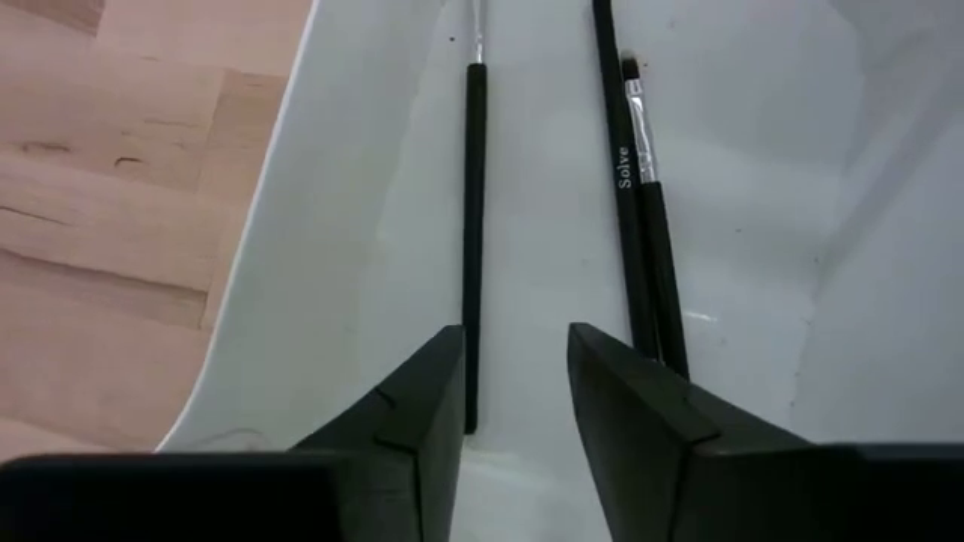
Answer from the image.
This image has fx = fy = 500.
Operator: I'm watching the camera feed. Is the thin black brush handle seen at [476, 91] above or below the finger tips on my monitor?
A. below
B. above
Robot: B
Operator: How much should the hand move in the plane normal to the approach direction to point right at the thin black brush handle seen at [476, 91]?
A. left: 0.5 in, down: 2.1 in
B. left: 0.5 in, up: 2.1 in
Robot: B
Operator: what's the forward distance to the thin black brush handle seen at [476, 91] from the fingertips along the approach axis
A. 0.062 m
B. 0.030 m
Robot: A
